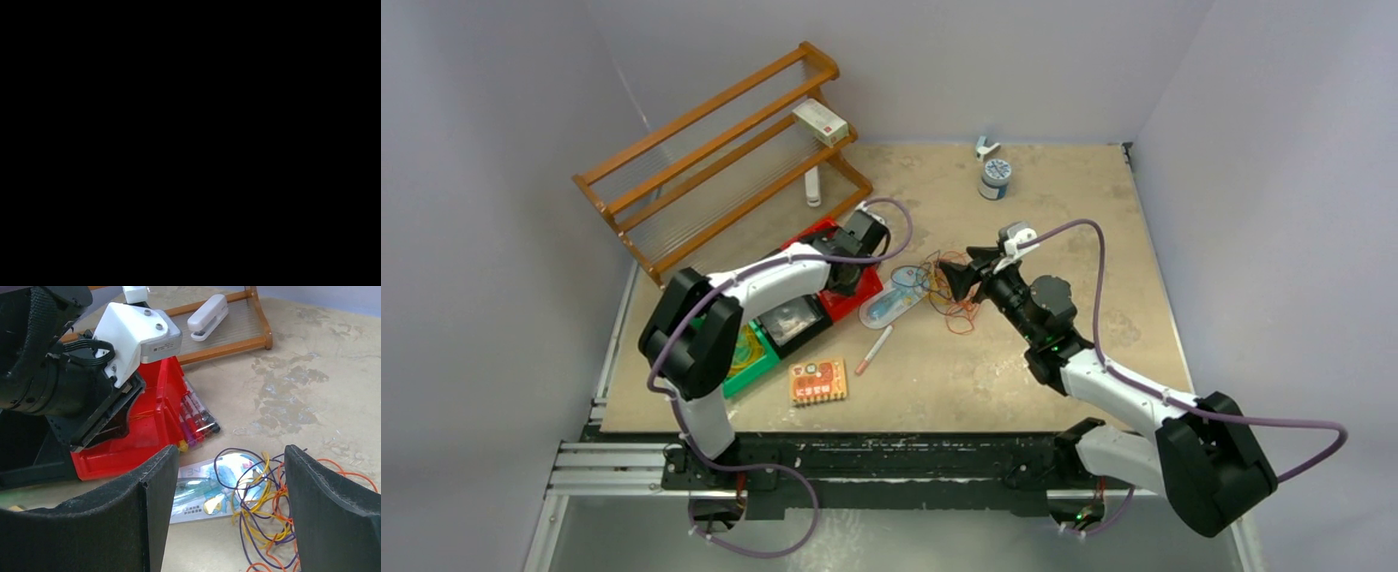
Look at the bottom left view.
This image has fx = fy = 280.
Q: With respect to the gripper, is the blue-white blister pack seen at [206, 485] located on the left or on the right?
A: I'm going with left.
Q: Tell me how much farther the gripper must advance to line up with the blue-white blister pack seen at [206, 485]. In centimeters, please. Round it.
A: Something like 7 centimeters.
